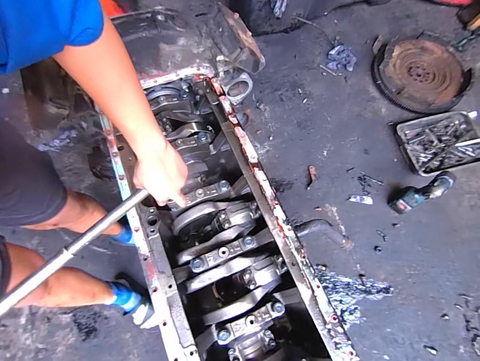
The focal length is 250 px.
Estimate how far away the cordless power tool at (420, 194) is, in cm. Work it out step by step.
Opposite edges: (390, 207), (455, 175)
Actual size across the view ≈ 30.4 cm
Size in the image = √((455 - 390)² + (207 - 175)²) = 72 px
Distance = focal length · actual size / size in the image = 250 · 30.4 / 72 = 105.6 cm
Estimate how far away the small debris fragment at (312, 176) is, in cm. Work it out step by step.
Opposite edges: (311, 165), (309, 189)
Actual size across the view ≈ 11.8 cm
Size in the image = √((311 - 309)² + (189 - 165)²) = 24 px
Distance = focal length · actual size / size in the image = 250 · 11.8 / 24 = 122.9 cm
